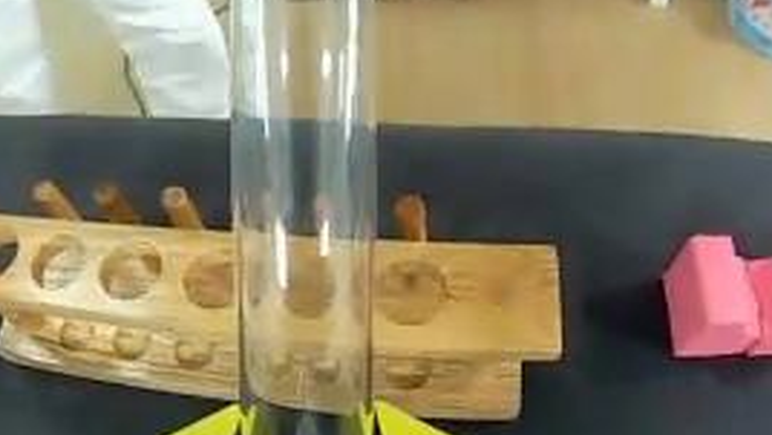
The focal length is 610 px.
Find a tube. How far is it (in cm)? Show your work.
Location: (301, 131)
Edge pixels: (234, 270), (370, 270)
Size in the image = 370 - 234 = 136 px
Real size ≈ 2.2 cm
Depth = focal length × real size / size in the image = 610 × 2.2 / 136 = 9.9 cm
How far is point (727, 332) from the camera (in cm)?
20.8
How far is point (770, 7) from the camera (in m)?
1.20
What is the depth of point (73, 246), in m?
0.21
